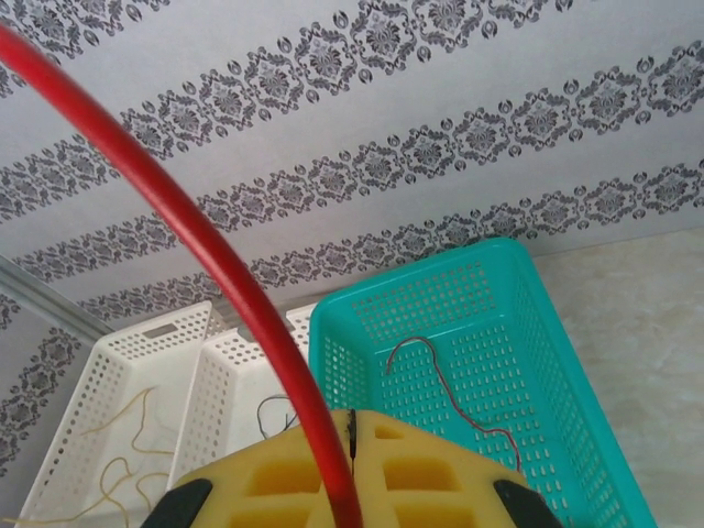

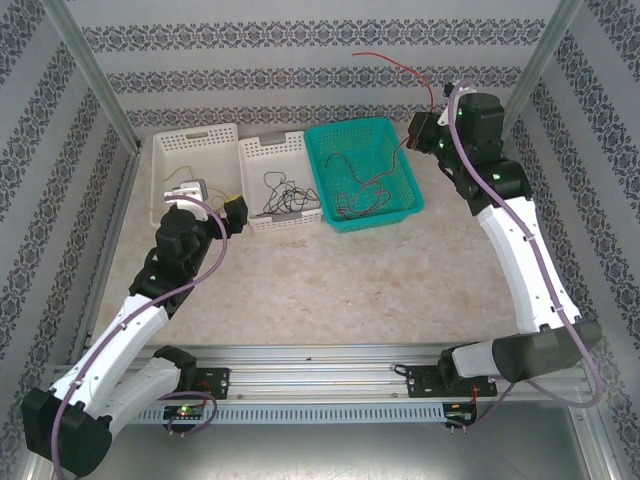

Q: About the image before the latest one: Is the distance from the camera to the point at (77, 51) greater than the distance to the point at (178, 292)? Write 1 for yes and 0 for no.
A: 0
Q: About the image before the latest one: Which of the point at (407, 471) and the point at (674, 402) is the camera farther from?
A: Probably the point at (674, 402).
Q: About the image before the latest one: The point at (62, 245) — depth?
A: It's roughly 69.5 centimeters from the lens.
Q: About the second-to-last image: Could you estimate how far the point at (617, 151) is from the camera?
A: Close to 44.8 centimeters.
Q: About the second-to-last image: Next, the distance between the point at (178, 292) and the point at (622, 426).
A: approx 67.1 centimeters
